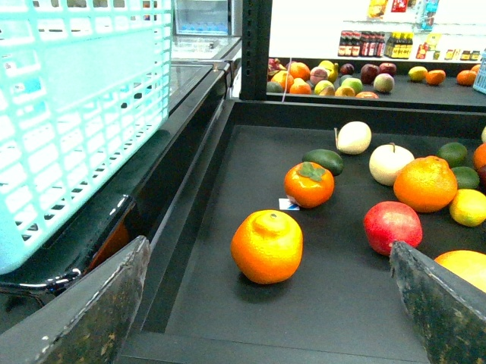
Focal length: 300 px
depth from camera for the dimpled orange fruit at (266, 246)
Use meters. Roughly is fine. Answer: It's 0.38 meters away.
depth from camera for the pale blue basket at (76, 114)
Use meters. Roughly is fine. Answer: It's 0.23 meters away.
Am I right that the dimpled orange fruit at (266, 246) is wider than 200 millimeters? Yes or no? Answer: no
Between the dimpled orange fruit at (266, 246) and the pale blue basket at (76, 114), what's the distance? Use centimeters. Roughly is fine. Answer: Roughly 26 centimeters in a straight line.
